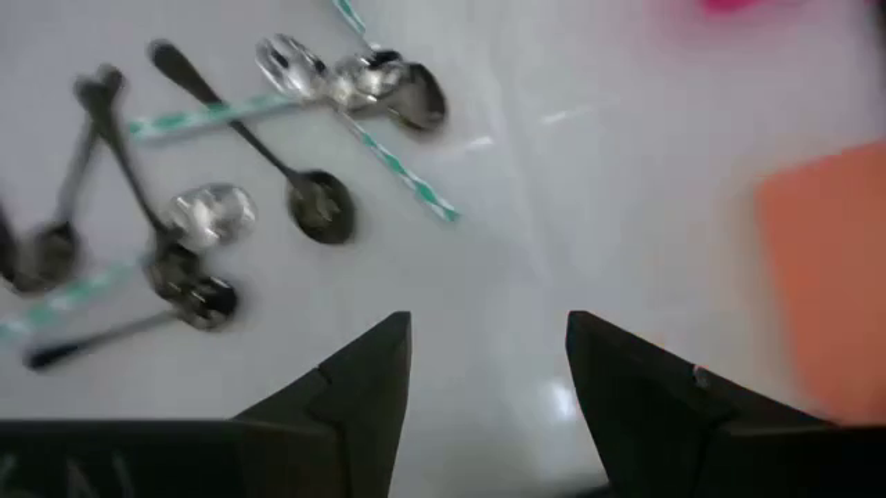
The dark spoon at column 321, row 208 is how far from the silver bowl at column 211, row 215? It comes to 8.6 centimeters.
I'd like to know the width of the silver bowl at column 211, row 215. roughly 5.4 centimeters
